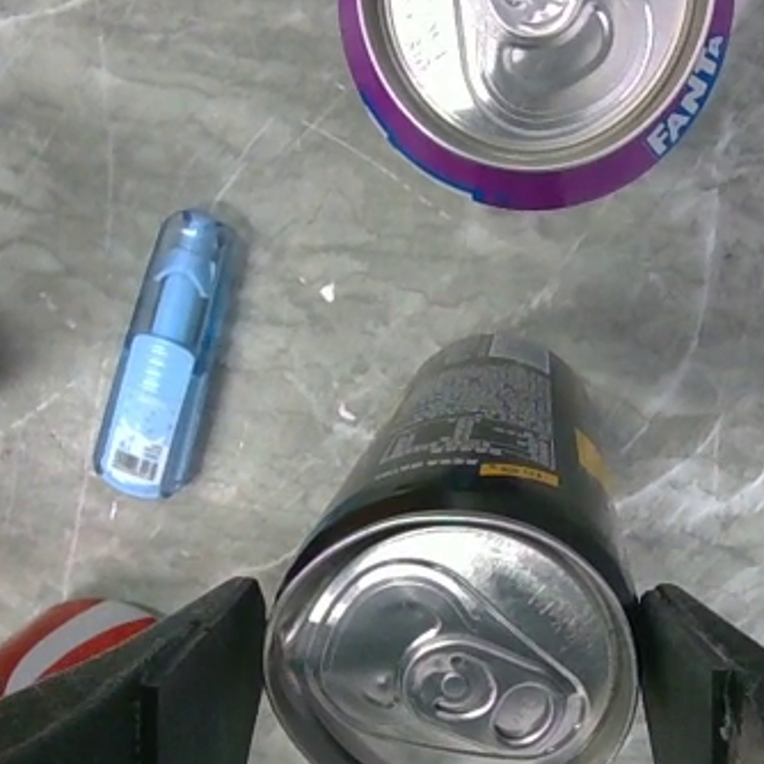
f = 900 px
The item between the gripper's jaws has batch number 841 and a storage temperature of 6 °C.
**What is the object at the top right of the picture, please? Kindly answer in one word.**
Can

**From the wrist camera view, how far is the black can located at <451, 682> from the fingertips? Round it.**
2 cm

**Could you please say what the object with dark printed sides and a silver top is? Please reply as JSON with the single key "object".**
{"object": "can"}

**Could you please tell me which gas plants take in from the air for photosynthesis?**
Carbon dioxide

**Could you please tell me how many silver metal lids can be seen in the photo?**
There are two silver metal lids in view.

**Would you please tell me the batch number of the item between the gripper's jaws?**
The batch number of that item is 841.

